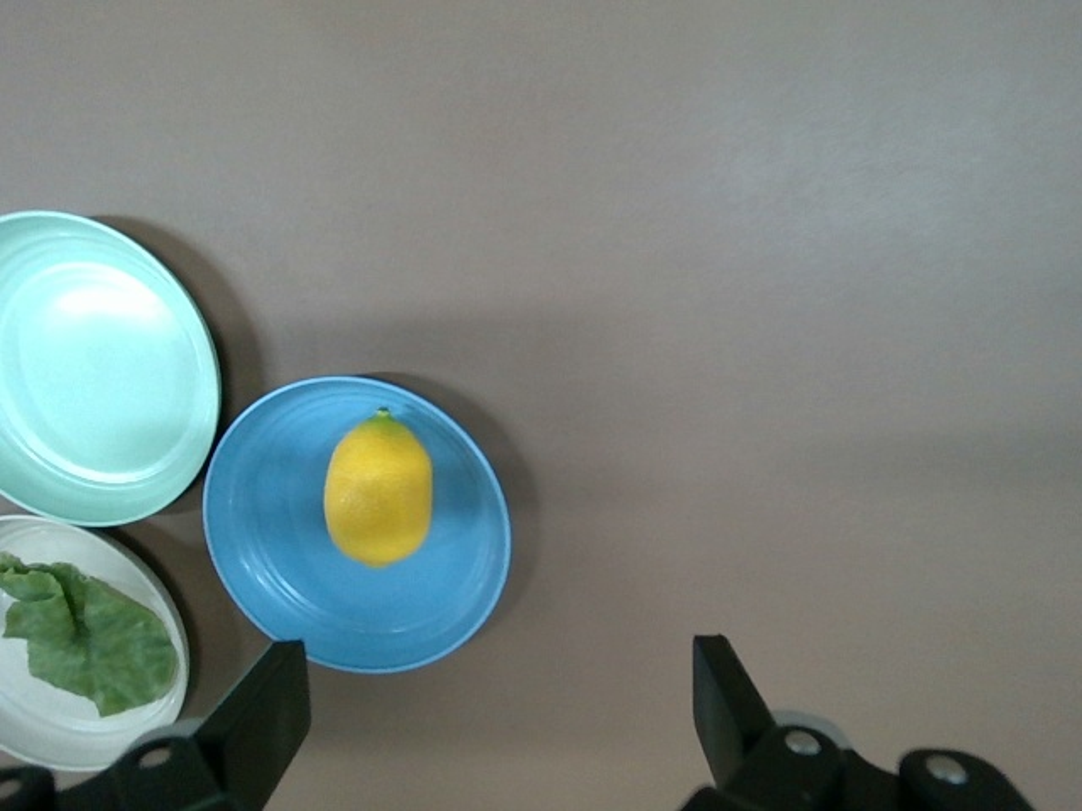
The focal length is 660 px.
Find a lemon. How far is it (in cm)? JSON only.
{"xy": [377, 489], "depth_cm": 35.5}
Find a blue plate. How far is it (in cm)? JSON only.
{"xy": [396, 617], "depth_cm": 42.8}
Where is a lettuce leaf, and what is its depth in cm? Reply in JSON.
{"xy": [98, 646], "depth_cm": 45.9}
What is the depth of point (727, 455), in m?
0.393
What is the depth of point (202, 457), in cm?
40.2
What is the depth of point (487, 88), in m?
0.362
